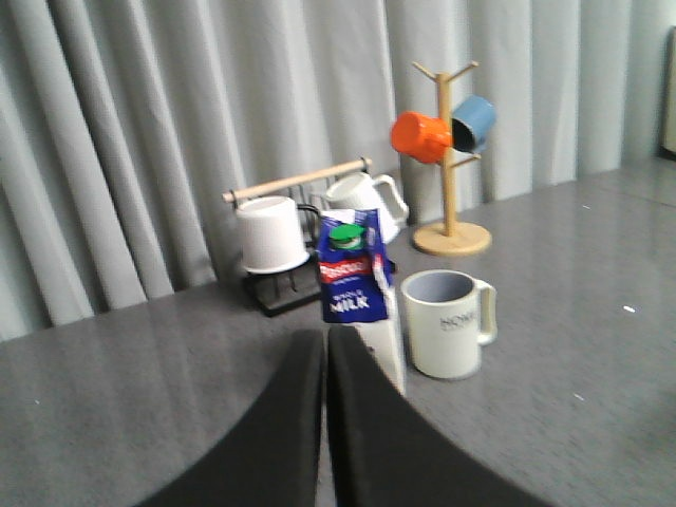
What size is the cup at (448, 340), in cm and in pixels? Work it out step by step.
True size: about 12.4 cm
Edges: (448, 270), (448, 378)
Size in pixels = 378 - 270 = 108 px
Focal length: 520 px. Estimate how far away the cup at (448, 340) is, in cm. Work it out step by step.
Depth = focal length * true size / size in pixels = 520 * 12.4 / 108 = 59.7 cm
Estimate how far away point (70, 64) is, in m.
0.726
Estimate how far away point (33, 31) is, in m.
0.687
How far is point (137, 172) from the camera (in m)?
0.814
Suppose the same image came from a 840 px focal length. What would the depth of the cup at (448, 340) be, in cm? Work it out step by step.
Depth = focal length * true size / size in pixels = 840 * 12.4 / 108 = 96.4 cm
